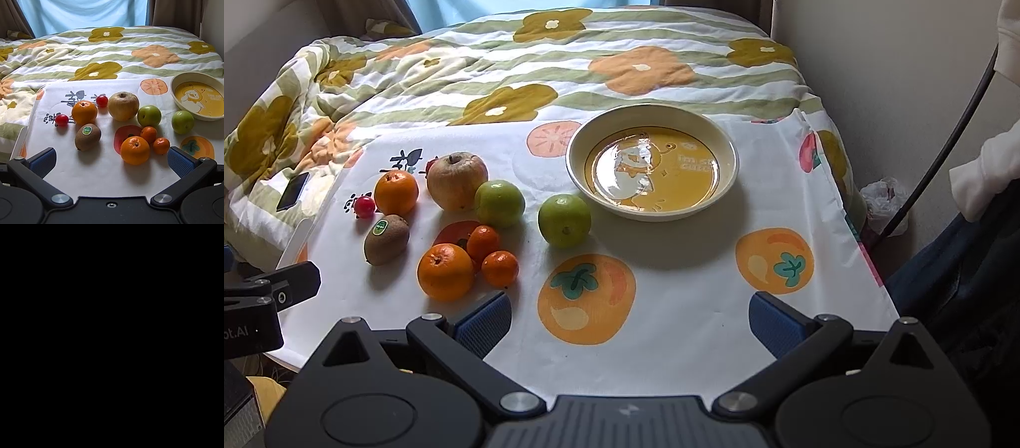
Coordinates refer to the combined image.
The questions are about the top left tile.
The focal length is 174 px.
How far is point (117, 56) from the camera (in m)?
0.99
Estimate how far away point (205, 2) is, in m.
1.17
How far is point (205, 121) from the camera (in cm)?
39.6
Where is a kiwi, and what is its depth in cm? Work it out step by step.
Position in the image: (88, 137)
Endpoints: (76, 147), (97, 127)
Size in the image = sqrt((97 - 76)**2 + (147 - 127)**2) = 29 px
Physical size ~ 6.2 cm
Distance from the camera = focal length * physical size / size in the image = 174 * 6.2 / 29 = 37.2 cm
